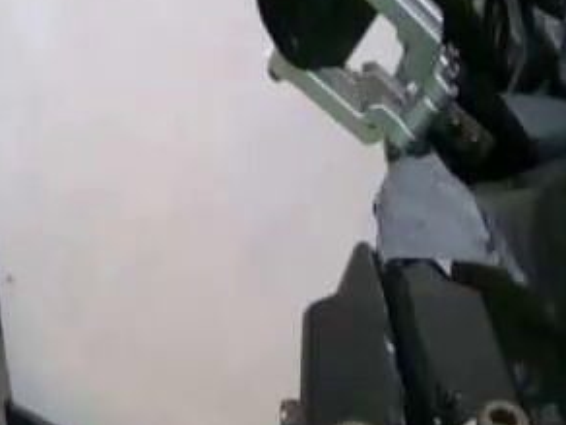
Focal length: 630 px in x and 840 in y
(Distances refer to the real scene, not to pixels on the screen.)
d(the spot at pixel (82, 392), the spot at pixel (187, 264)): 24 centimetres.
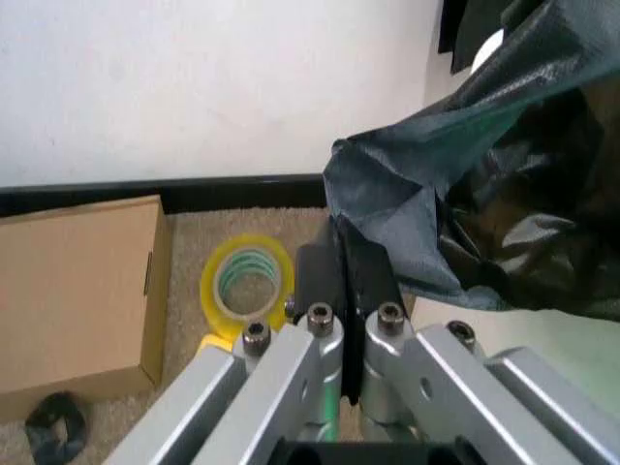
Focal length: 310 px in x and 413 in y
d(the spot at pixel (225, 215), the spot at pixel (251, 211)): 4 centimetres.
